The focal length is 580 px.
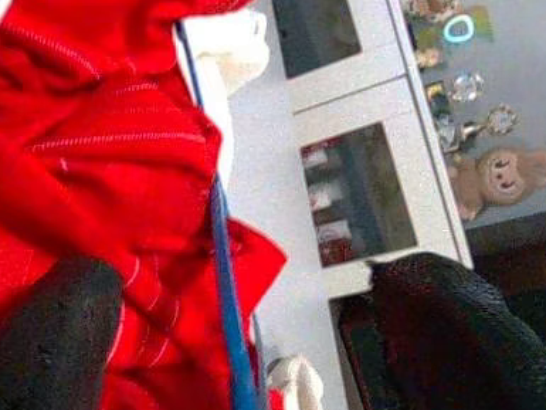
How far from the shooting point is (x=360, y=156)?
3.469 feet

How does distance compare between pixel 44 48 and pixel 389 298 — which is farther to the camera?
pixel 44 48

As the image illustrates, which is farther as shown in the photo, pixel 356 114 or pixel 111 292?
pixel 356 114

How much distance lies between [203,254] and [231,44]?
0.151 m

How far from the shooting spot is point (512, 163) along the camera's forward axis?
123.4 centimetres

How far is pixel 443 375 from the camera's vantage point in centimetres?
7.9

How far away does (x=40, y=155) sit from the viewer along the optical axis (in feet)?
0.406

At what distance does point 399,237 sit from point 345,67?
0.319 metres

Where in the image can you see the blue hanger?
[234,342]

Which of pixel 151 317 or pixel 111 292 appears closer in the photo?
pixel 111 292

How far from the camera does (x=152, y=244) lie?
0.462ft

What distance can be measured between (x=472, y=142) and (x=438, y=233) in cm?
31.7

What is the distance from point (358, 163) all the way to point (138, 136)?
3.081ft

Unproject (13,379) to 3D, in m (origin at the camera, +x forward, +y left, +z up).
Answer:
(0.063, 0.030, -0.020)

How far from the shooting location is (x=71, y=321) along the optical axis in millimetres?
74

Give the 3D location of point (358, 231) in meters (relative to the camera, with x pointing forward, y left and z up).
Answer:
(1.075, -0.153, -0.051)

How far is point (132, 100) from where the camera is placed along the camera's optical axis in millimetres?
148

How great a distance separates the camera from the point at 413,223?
1053 millimetres
